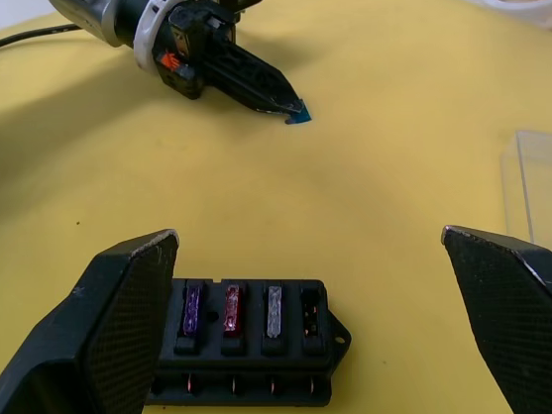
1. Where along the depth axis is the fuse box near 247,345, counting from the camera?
Its depth is about 148 millimeters.
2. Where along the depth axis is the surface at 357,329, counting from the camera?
Its depth is about 176 millimeters.
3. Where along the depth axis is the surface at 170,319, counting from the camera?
Its depth is about 156 millimeters.
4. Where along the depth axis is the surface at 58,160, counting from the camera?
Its depth is about 246 millimeters.
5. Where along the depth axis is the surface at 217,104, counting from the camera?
Its depth is about 280 millimeters.
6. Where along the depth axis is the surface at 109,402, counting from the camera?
Its depth is about 62 millimeters.
